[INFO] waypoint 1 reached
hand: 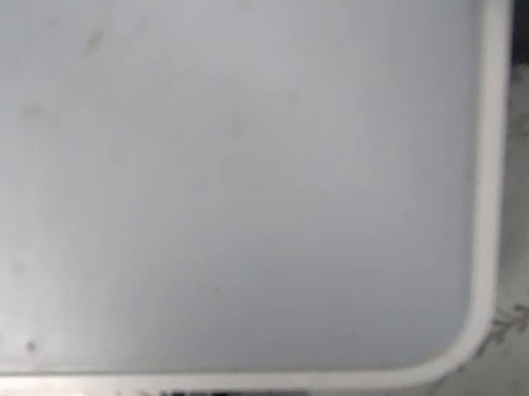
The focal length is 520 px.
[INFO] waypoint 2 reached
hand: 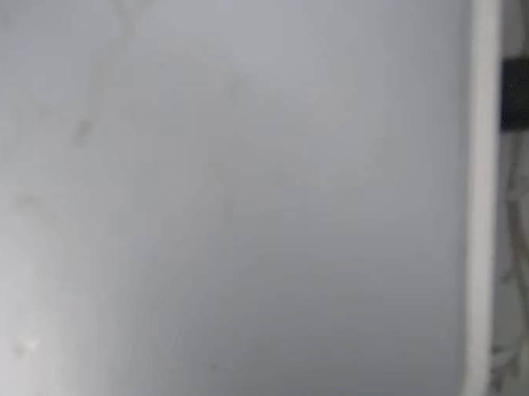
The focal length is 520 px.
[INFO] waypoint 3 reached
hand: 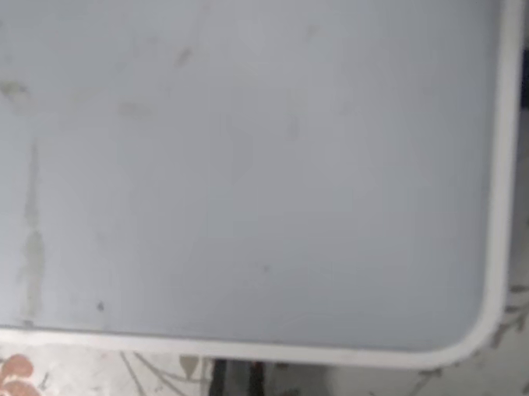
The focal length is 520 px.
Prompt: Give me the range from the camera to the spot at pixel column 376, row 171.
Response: 7.8 cm

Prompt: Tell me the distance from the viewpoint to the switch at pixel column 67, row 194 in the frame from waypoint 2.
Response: 6.2 cm

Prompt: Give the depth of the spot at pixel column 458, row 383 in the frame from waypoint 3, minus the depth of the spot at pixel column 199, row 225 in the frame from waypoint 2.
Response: 3.4 cm

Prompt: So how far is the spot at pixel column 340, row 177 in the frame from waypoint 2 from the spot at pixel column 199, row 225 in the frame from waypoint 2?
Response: 1.8 cm

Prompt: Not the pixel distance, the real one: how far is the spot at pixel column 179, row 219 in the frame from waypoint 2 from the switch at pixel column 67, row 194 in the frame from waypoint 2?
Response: 1.4 cm

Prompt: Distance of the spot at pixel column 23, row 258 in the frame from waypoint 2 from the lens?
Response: 6.3 cm

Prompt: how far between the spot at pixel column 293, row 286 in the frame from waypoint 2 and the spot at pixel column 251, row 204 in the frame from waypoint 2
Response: 1.1 cm

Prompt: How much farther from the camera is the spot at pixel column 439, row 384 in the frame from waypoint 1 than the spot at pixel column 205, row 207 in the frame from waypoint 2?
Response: 2.6 cm

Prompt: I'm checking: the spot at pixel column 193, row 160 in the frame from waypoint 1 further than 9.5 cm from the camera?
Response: Nope

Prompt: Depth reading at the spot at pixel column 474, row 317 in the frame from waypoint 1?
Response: 6.7 cm

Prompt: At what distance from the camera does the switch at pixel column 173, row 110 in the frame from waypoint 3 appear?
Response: 7.8 cm

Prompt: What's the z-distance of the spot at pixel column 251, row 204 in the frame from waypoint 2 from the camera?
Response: 6.3 cm

